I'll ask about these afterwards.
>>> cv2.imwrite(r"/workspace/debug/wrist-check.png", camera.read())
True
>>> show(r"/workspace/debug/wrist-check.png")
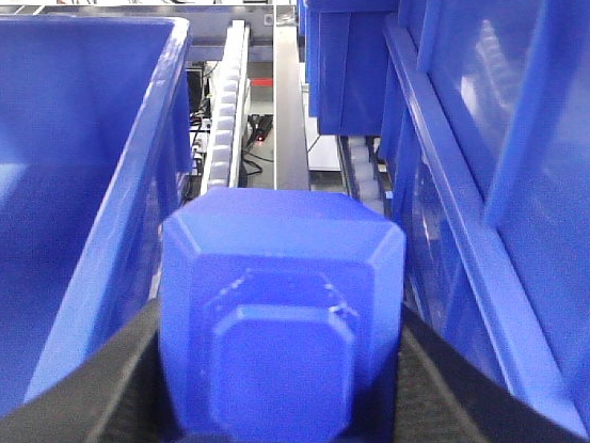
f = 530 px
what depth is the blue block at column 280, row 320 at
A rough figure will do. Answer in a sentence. The camera depth at the blue block at column 280, row 320 is 9 centimeters.
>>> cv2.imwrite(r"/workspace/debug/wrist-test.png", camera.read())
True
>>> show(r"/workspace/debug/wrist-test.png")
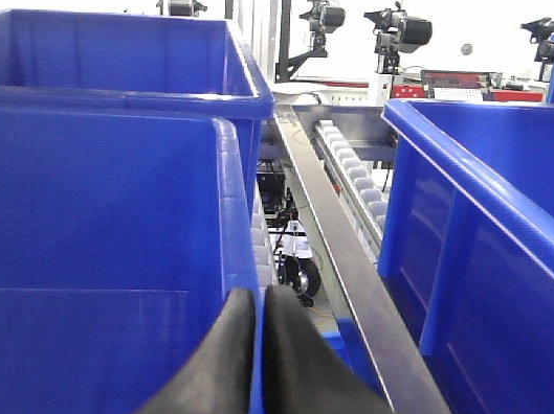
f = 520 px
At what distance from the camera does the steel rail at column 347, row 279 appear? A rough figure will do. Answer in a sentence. Judging by eye, the steel rail at column 347, row 279 is 46 centimeters from the camera.
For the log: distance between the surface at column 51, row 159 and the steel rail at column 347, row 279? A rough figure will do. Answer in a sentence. The steel rail at column 347, row 279 lies at a distance from the surface at column 51, row 159 of about 26 centimeters.
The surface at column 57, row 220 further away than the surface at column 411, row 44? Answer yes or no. No.
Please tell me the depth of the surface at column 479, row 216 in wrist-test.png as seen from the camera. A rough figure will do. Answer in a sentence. The camera sees the surface at column 479, row 216 in wrist-test.png at a depth of 32 centimeters.
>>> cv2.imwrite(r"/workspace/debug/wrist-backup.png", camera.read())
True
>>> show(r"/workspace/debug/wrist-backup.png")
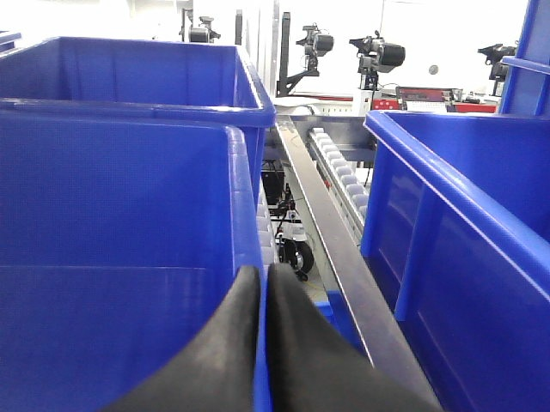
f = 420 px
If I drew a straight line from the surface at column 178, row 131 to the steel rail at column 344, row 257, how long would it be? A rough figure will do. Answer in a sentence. The distance of the surface at column 178, row 131 from the steel rail at column 344, row 257 is about 22 centimeters.
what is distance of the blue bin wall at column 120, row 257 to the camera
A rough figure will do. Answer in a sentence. In camera coordinates, the blue bin wall at column 120, row 257 has a depth of 43 centimeters.
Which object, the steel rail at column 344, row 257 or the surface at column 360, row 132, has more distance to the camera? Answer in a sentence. Between the steel rail at column 344, row 257 and the surface at column 360, row 132, the greater distance from the camera belongs to the surface at column 360, row 132.
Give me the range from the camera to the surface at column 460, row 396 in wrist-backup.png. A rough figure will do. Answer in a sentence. The surface at column 460, row 396 in wrist-backup.png lies at roughly 31 centimeters from the camera.
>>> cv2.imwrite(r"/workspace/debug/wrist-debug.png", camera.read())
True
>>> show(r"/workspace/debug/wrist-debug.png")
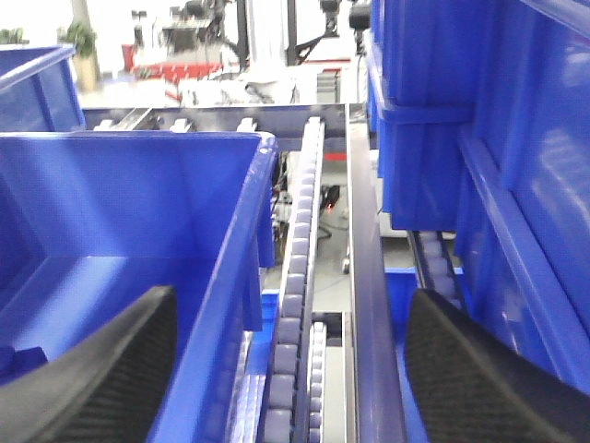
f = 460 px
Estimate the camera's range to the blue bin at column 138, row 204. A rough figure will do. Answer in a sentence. The blue bin at column 138, row 204 is at a depth of 55 centimeters.
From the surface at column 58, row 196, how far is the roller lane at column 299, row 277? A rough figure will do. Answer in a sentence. The Euclidean distance from the surface at column 58, row 196 to the roller lane at column 299, row 277 measures 31 centimeters.
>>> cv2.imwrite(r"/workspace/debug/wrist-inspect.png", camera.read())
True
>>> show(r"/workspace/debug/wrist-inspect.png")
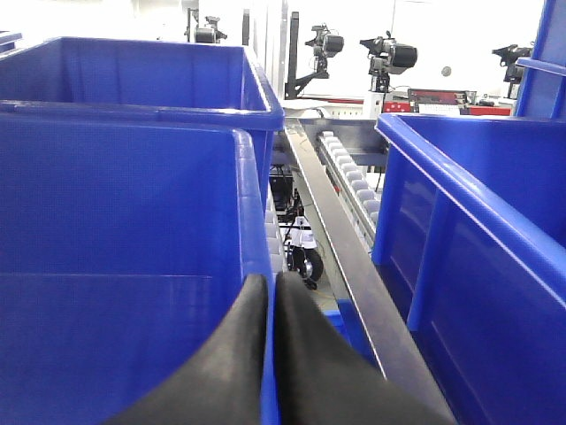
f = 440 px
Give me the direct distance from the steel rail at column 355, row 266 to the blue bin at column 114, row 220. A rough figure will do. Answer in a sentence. A straight line from the steel rail at column 355, row 266 to the blue bin at column 114, row 220 would be 24 centimeters long.
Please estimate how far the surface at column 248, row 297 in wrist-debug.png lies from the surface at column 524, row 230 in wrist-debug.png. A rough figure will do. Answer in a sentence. A straight line from the surface at column 248, row 297 in wrist-debug.png to the surface at column 524, row 230 in wrist-debug.png would be 24 centimeters long.
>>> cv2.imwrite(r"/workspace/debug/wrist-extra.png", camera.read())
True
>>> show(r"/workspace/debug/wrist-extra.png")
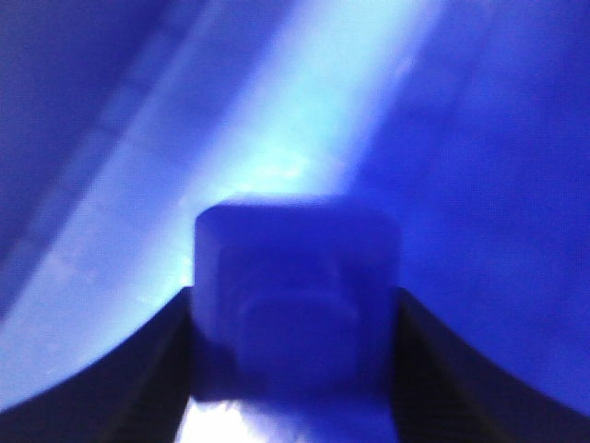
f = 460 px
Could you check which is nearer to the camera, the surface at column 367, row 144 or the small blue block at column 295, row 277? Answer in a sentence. Looking at the surface at column 367, row 144 and the small blue block at column 295, row 277, what sits nearer the lens is the small blue block at column 295, row 277.
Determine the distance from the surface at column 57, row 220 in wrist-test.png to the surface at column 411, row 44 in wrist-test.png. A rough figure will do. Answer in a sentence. The surface at column 57, row 220 in wrist-test.png and the surface at column 411, row 44 in wrist-test.png sit about 147 centimeters from each other.
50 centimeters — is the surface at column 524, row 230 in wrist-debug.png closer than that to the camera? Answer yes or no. Yes.
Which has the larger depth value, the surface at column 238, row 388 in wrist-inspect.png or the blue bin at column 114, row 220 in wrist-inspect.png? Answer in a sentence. Of the surface at column 238, row 388 in wrist-inspect.png and the blue bin at column 114, row 220 in wrist-inspect.png, the one with the larger depth is the blue bin at column 114, row 220 in wrist-inspect.png.
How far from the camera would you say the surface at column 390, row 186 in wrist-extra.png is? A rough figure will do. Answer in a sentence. The surface at column 390, row 186 in wrist-extra.png sits 19 centimeters from the camera.
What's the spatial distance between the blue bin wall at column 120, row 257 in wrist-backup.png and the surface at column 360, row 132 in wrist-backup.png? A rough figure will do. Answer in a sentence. In the real scene, the blue bin wall at column 120, row 257 in wrist-backup.png and the surface at column 360, row 132 in wrist-backup.png are separated by 73 centimeters, point to point.
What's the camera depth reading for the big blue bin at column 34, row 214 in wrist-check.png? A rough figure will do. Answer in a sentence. The distance from the camera to the big blue bin at column 34, row 214 in wrist-check.png is 54 centimeters.
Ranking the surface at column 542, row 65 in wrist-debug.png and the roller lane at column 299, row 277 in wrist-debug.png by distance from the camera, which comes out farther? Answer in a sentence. Of the surface at column 542, row 65 in wrist-debug.png and the roller lane at column 299, row 277 in wrist-debug.png, the one with the larger depth is the roller lane at column 299, row 277 in wrist-debug.png.
